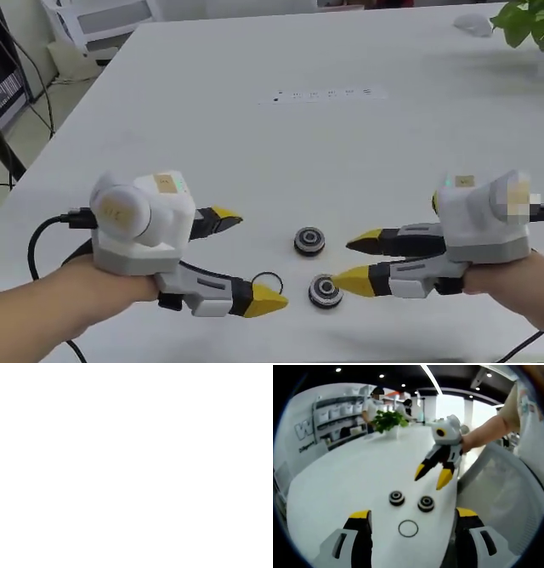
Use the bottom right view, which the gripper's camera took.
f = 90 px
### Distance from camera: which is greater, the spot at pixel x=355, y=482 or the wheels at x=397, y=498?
The spot at pixel x=355, y=482 is the farther one.

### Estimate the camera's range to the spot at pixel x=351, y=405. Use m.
About 1.385 m from the camera.

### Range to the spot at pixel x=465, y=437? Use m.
0.235 m from the camera.

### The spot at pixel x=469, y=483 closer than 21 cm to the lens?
No

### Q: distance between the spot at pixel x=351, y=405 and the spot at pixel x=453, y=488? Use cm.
Straight line: 245.1 cm.

